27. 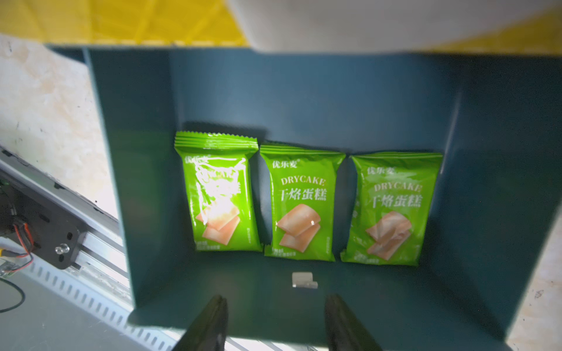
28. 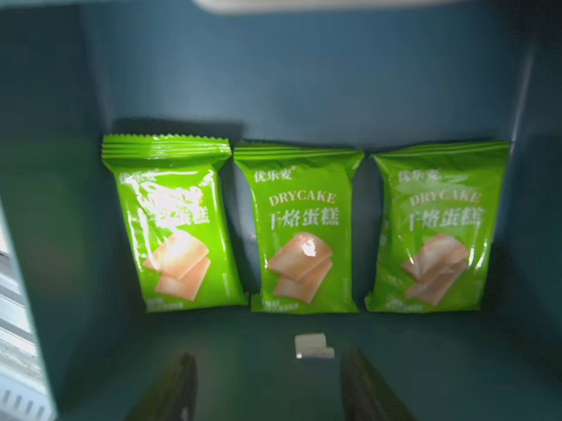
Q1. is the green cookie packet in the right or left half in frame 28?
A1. left

